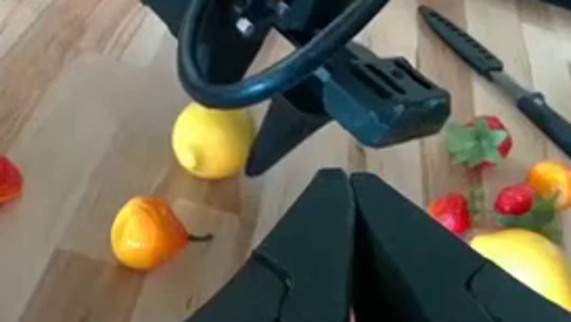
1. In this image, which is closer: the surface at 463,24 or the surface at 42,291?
The surface at 42,291.
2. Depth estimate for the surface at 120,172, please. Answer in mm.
357 mm.
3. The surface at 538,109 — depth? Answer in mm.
483 mm.
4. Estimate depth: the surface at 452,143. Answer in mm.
434 mm.
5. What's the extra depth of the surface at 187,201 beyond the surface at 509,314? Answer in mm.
292 mm.
